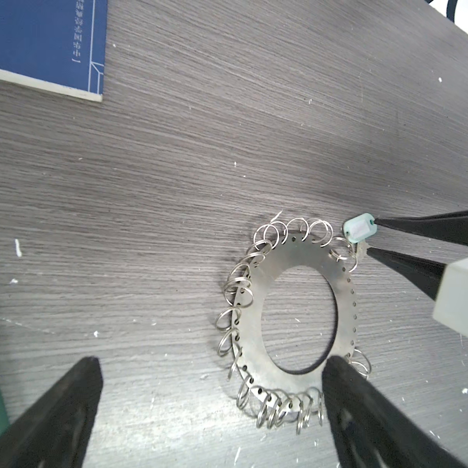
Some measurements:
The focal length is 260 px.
Query: Which side border of the image, left or right, has less space between it and the blue book at column 36, row 44?
Result: Left.
Query: Taking min over x of the image's centre point and the blue book at column 36, row 44, which would be picked, the object or the centre?
Result: The object.
